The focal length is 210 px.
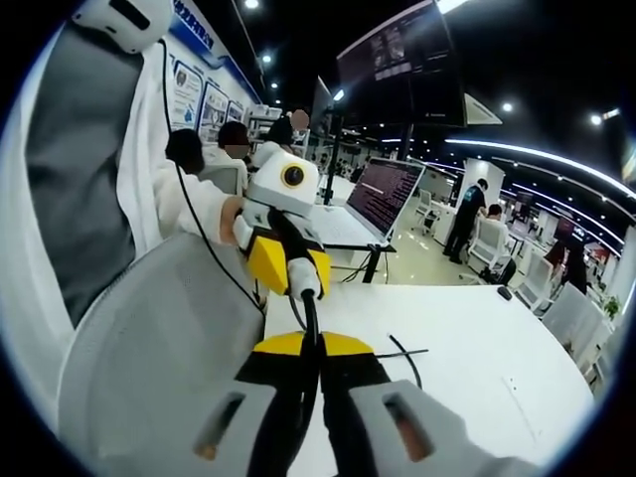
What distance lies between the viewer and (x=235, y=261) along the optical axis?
0.375 metres

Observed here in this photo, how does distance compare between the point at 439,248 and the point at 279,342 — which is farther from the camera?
the point at 439,248

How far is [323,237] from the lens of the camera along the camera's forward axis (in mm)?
569

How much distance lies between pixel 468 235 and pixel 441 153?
3011mm

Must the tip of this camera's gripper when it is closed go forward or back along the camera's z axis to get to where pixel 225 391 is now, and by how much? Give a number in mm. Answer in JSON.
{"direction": "back", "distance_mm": 76}

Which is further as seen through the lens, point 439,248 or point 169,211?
point 439,248

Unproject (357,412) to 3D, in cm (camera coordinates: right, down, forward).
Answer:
(1.1, 5.0, 4.5)

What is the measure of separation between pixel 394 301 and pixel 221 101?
334.2cm

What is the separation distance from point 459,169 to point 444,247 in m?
2.945

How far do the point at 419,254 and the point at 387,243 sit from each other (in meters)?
2.824

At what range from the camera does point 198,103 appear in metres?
1.830

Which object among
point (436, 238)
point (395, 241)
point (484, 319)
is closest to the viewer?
point (484, 319)

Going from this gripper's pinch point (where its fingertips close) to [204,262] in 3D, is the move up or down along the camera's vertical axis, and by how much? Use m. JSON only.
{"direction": "up", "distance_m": 0.028}

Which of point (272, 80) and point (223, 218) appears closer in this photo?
point (223, 218)

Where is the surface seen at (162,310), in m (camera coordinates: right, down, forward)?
(-0.181, 0.081, 0.185)

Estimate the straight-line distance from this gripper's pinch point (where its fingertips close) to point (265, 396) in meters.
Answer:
0.078

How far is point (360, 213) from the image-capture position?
2.403 feet

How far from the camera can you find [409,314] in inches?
20.95

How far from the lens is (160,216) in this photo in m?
0.248

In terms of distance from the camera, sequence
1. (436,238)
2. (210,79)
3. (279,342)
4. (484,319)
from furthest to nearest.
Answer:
(436,238)
(210,79)
(484,319)
(279,342)

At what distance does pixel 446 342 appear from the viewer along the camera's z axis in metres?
0.431

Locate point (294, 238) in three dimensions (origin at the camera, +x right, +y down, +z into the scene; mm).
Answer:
(-21, -2, 187)

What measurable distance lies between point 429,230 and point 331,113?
3571 millimetres

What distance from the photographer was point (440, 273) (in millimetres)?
2516

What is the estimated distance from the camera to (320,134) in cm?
138.8

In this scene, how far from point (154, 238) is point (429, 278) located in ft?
8.876

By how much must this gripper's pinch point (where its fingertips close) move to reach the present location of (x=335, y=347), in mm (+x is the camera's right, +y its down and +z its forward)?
(4, -11, -35)
